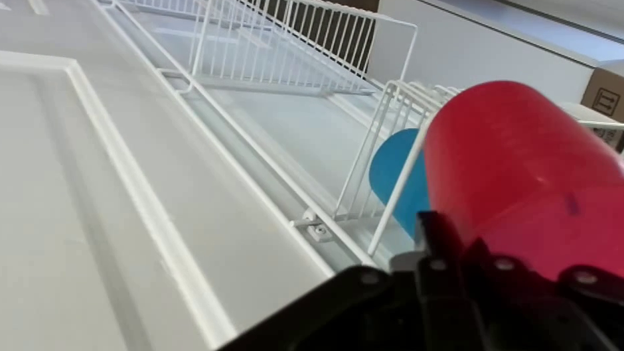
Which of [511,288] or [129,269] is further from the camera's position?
[129,269]

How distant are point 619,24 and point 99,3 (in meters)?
1.46

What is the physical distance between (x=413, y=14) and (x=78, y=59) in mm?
1050

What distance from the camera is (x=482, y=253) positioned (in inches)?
5.26

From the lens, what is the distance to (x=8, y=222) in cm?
29.9

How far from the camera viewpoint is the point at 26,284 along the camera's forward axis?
26.0 centimetres

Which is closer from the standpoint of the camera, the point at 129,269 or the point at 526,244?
the point at 526,244

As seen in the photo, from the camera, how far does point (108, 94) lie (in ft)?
1.60

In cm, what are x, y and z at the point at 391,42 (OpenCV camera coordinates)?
(23.9, -39.8, 145.7)

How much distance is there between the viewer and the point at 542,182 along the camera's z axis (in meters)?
0.13

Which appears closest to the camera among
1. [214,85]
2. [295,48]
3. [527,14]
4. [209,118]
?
[209,118]

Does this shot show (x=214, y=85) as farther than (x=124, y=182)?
Yes

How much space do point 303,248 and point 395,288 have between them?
8.28 inches

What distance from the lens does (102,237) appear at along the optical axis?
12.06 inches

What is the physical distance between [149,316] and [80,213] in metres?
0.10

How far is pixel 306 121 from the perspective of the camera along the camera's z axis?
57.5 centimetres

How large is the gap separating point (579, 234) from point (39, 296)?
24.8 cm

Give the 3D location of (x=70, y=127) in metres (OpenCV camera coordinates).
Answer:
(-0.198, -0.040, 0.424)

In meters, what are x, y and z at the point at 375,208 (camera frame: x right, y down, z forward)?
(0.053, 0.028, 0.404)

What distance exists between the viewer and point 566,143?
0.14 metres

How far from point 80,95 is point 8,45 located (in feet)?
0.40

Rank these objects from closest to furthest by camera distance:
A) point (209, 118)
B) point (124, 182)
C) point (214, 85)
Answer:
point (124, 182) → point (209, 118) → point (214, 85)

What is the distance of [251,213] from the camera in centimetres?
35.5
